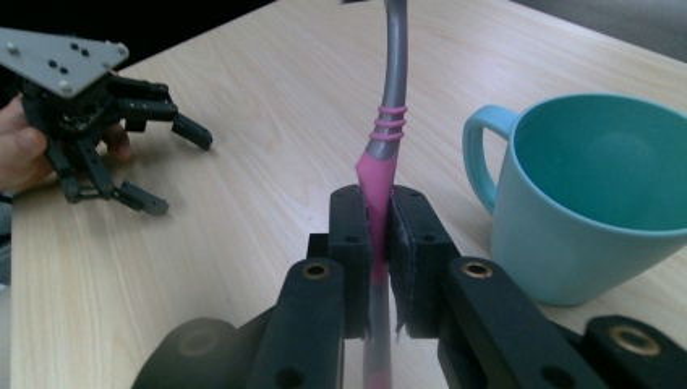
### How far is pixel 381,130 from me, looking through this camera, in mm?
95 millimetres.

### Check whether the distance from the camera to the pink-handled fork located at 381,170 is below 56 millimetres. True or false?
False.

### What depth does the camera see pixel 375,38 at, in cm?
43.8 centimetres.

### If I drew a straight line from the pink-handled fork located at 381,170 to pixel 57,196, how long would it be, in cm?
39.3 centimetres.

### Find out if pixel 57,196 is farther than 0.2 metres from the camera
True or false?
True.

